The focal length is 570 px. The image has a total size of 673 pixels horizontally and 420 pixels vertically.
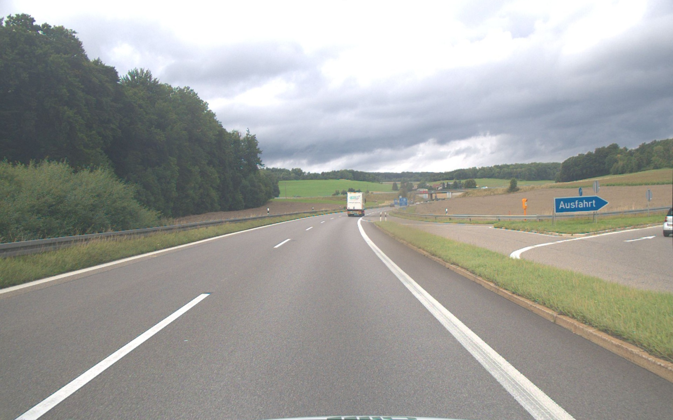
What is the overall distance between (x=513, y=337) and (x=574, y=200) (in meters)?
31.0

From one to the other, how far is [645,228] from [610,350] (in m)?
30.6

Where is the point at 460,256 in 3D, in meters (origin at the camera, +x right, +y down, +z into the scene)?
(3.15, 1.26, 15.06)

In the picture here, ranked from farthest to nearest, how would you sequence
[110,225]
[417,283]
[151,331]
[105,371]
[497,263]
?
[110,225]
[497,263]
[417,283]
[151,331]
[105,371]

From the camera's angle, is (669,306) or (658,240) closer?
(669,306)

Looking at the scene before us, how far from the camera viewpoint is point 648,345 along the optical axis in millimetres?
5790

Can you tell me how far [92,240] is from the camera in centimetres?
1640

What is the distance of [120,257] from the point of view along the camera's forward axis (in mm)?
16885

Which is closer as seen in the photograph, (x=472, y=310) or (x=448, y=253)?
(x=472, y=310)

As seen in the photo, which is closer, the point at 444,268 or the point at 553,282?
the point at 553,282

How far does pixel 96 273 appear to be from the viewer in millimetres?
13302

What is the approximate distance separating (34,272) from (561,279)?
1066 centimetres

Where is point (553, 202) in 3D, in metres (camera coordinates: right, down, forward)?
(13.17, -0.23, 35.20)

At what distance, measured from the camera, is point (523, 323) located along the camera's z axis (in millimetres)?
7695

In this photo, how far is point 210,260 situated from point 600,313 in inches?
459

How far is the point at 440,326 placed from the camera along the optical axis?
744cm

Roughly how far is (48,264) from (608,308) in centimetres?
1172

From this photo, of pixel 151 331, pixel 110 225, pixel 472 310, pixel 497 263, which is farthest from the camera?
pixel 110 225

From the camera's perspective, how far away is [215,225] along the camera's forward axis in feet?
105

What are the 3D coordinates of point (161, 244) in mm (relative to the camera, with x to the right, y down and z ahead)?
(-6699, 1327, 21042)

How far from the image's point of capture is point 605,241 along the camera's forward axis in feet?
82.8

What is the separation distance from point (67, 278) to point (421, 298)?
309 inches

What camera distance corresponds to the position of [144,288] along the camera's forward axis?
35.0 feet
